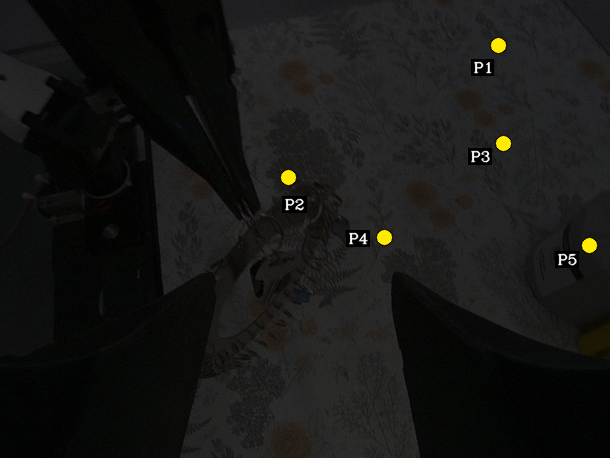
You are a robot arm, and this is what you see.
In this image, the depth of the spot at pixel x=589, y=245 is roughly 0.328 m.
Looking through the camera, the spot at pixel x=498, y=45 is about 0.589 m away.
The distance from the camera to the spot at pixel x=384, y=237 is 0.455 m.
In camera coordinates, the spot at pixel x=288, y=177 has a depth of 0.497 m.
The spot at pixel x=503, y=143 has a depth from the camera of 0.508 m.
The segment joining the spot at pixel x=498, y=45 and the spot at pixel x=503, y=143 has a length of 0.197 m.
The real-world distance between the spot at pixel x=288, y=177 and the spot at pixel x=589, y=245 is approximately 0.333 m.
